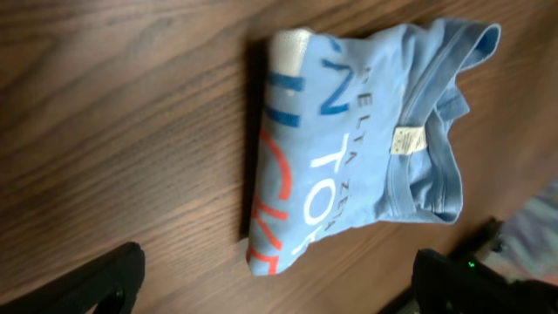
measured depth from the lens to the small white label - 26.0cm
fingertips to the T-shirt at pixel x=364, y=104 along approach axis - 13.4cm
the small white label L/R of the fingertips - right
